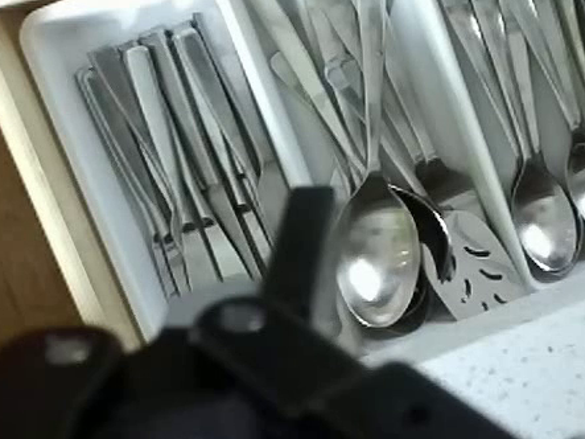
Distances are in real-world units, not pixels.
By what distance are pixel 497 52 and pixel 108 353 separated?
53.6 centimetres

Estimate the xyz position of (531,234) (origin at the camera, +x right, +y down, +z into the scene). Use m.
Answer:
(0.154, 0.010, 0.613)

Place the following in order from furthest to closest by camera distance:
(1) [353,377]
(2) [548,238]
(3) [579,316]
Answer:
(2) [548,238], (3) [579,316], (1) [353,377]

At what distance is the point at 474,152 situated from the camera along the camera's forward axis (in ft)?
2.017

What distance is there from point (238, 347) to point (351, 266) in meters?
0.495

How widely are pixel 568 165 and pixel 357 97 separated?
0.478 ft

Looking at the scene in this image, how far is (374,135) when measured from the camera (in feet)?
2.034

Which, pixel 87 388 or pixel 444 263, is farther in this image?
pixel 444 263

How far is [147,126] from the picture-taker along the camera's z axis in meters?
0.626

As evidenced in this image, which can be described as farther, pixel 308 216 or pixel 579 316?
pixel 579 316

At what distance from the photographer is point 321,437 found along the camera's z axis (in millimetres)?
94

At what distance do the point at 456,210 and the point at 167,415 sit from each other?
0.523m

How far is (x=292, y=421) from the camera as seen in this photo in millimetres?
98

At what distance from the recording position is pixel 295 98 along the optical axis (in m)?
0.628

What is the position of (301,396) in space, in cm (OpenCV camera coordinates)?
(0.1, 1.8, 10.1)

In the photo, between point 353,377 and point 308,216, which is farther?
point 308,216

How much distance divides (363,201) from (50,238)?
0.617ft

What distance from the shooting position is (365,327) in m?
0.623

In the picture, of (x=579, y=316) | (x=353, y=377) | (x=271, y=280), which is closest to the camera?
(x=353, y=377)

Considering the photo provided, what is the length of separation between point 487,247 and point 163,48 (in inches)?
9.55

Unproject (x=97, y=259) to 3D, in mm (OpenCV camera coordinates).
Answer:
(-115, 23, 602)

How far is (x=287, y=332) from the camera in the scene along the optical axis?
11.8 cm

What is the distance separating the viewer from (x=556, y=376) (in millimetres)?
511
